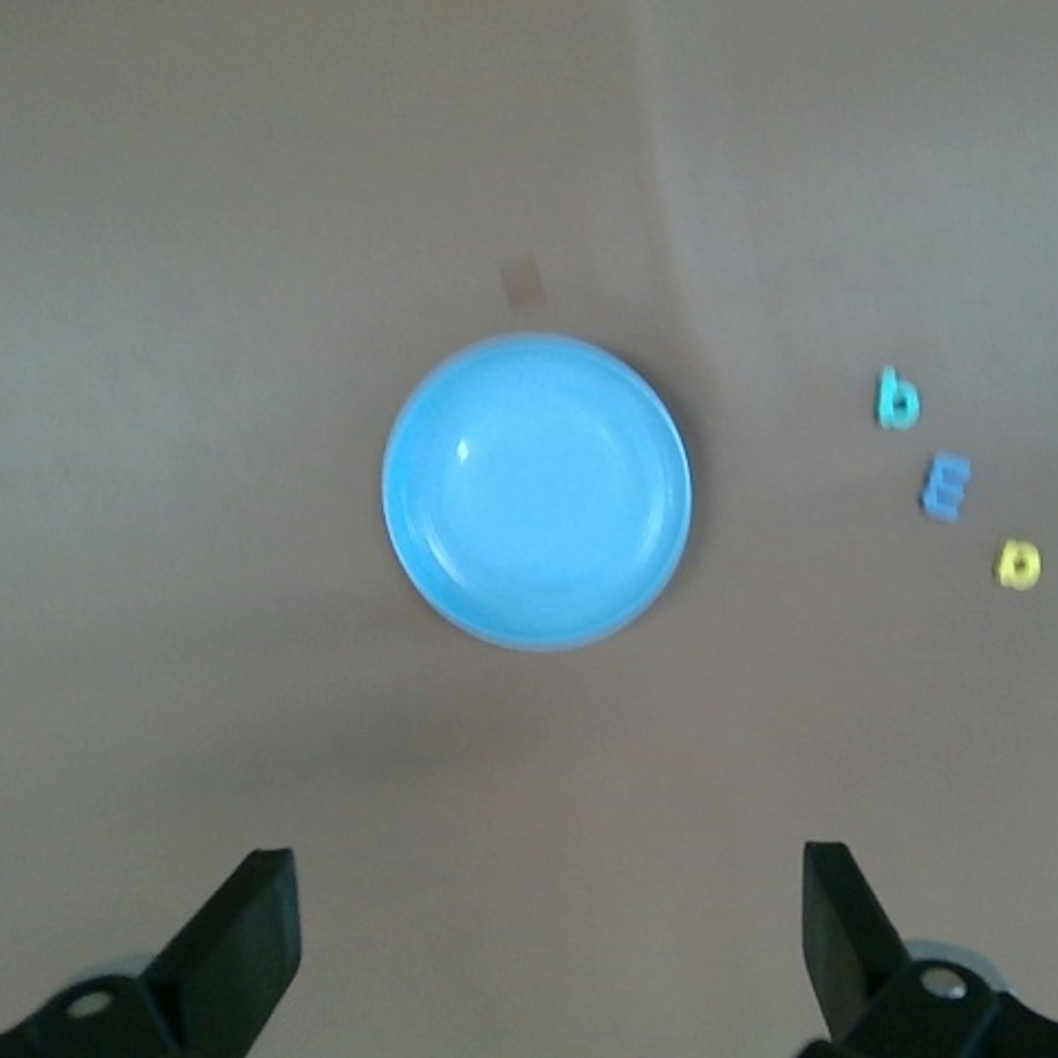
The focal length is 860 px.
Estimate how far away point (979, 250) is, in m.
0.534
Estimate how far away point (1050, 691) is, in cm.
57.3
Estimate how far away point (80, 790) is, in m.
0.617
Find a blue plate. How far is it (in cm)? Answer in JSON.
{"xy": [536, 474], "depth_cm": 56.3}
